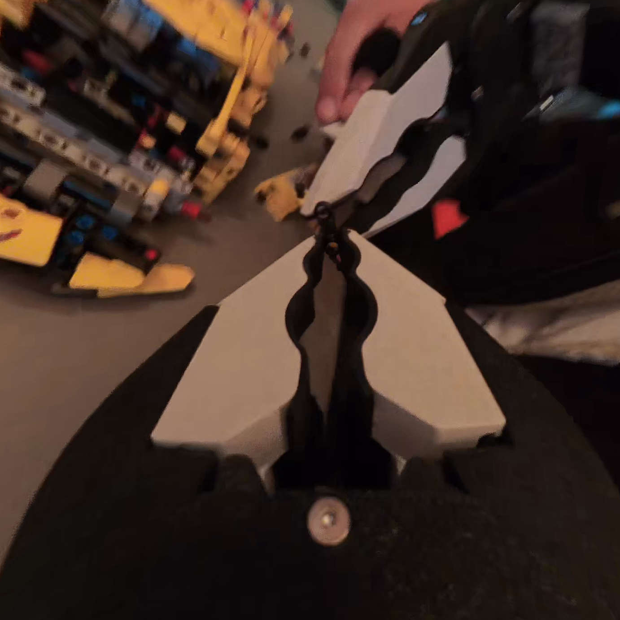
From where this photo was taken, how far away is the surface at (364, 13)? Measure in centimetres. Leave out the unit. Answer: 17.4
how far behind the surface at (190, 73), depth-wise, is the surface at (323, 32)? Measure in centimetres. Leave out the unit. Answer: 33.3
How far does the camera sit from the surface at (534, 559)? Measure in centimetres. Leave out the unit. Answer: 4.8
What is the distance between the camera and the surface at (604, 179)? Measure in centimetres. Leave out the unit. Answer: 29.7
So how far away from us is the surface at (189, 258) in this picture? Measure in centimetres. Leave out the unit. Answer: 18.6
